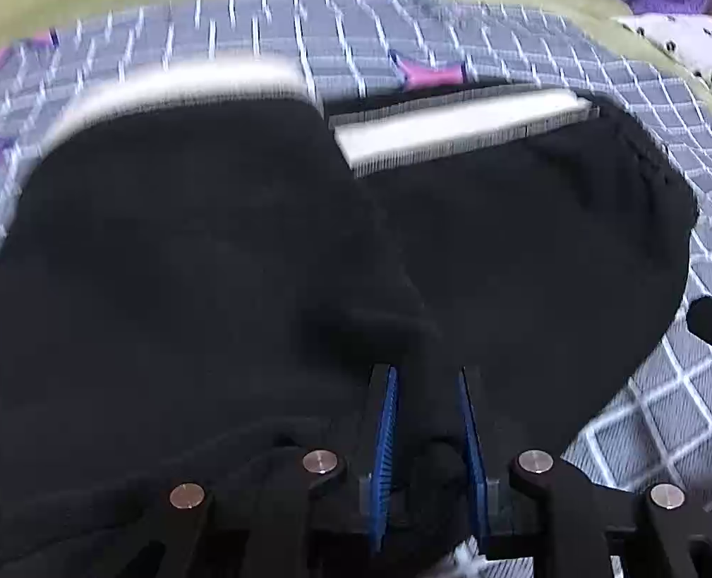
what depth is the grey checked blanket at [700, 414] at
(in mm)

Somewhere near 196 millimetres.

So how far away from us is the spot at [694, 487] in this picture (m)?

Approximately 0.169 metres.

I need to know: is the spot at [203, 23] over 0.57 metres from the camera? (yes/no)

no

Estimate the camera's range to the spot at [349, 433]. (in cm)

I'd say 8.7 centimetres.

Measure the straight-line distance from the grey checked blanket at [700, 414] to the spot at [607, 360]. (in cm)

I'd say 9.1 centimetres.

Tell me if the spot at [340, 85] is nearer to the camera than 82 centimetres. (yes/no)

yes

